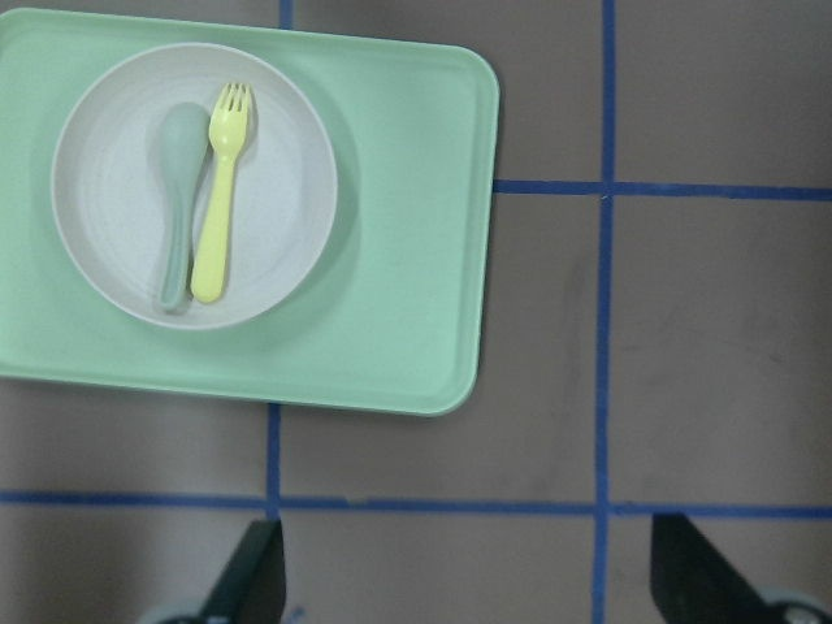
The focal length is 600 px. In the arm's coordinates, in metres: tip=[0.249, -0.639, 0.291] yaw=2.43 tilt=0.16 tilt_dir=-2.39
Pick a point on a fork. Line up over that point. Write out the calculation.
Fork: at (229, 117)
Going straight down, the gripper lands at: (432, 414)
Gap right in the picture ≈ -0.142 m
Gap up in the picture ≈ 0.217 m
Picture right, in the arm's axes = (cos(yaw), sin(yaw)) = (cos(2.43), sin(2.43)) = (-0.757, 0.653)
Picture up, in the arm's axes = (-sin(yaw), cos(yaw)) = (-0.653, -0.757)
Move = gap right · picture right + gap up · picture up = -0.142 · (-0.757, 0.653) + 0.217 · (-0.653, -0.757) = (-0.034, -0.257) m
New position = tip + move = (0.249, -0.639) + (-0.034, -0.257) = (0.215, -0.896) m
Length of the move = √((-0.034)² + (-0.257)²) = 0.259 m
Lined up before the move (within 0.02 m)? 0.259 ≥ 0.02, so no
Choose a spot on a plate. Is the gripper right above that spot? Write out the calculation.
Plate: at (108, 191)
Going straight down, the gripper lands at: (432, 414)
Gap right in the picture ≈ -0.234 m
Gap up in the picture ≈ 0.168 m
Picture right, in the arm's axes = (cos(yaw), sin(yaw)) = (cos(2.43), sin(2.43)) = (-0.757, 0.653)
Picture up, in the arm's axes = (-sin(yaw), cos(yaw)) = (-0.653, -0.757)
Move = gap right · picture right + gap up · picture up = -0.234 · (-0.757, 0.653) + 0.168 · (-0.653, -0.757) = (0.067, -0.280) m
New position = tip + move = (0.249, -0.639) + (0.067, -0.280) = (0.316, -0.919) m
Length of the move = √(0.067² + (-0.280)²) = 0.288 m
Lined up (within 0.02 m)? 0.288 ≥ 0.02, so no
